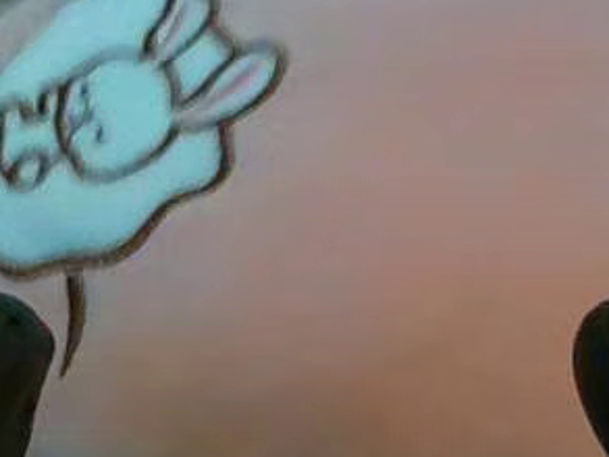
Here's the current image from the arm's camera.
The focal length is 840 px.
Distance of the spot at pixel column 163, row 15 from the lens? 19.2cm
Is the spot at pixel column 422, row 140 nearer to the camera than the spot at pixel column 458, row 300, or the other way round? the spot at pixel column 458, row 300
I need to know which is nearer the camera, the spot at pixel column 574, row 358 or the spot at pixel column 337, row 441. the spot at pixel column 574, row 358
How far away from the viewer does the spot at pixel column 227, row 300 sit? 14.8cm
